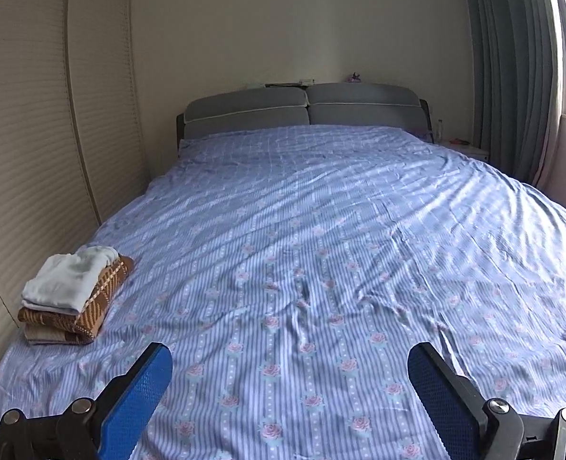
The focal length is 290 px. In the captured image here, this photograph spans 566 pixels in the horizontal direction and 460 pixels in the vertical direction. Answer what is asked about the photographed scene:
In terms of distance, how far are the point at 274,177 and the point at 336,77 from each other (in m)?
1.567

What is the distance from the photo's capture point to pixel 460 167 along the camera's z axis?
1.185 meters

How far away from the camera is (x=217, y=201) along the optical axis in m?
0.889

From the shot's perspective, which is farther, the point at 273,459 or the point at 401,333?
the point at 401,333

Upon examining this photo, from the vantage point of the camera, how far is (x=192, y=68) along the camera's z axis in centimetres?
206.3

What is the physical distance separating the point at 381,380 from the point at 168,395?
28.2 centimetres

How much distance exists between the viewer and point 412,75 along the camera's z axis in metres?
2.079

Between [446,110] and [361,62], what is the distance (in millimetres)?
871

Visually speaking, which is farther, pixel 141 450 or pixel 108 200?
pixel 108 200

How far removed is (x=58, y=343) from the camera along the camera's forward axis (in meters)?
0.404

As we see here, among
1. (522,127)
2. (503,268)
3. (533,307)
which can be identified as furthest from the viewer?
(522,127)

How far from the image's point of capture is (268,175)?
110.3cm

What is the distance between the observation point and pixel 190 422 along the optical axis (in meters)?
0.283

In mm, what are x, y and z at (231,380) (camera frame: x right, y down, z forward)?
(-68, 193, 338)

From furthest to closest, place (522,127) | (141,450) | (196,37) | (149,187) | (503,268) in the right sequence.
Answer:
1. (196,37)
2. (522,127)
3. (149,187)
4. (503,268)
5. (141,450)

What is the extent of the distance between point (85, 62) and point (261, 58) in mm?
1328

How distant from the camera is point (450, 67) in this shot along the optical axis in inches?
78.84

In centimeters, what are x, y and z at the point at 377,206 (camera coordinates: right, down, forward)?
(24.5, -6.6, 73.7)

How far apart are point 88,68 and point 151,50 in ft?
2.487

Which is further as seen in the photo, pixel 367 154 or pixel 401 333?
pixel 367 154

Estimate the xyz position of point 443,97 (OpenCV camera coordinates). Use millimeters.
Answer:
(1403, -1222, 2133)

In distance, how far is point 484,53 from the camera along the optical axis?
1.673 m

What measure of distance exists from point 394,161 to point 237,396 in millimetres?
1205
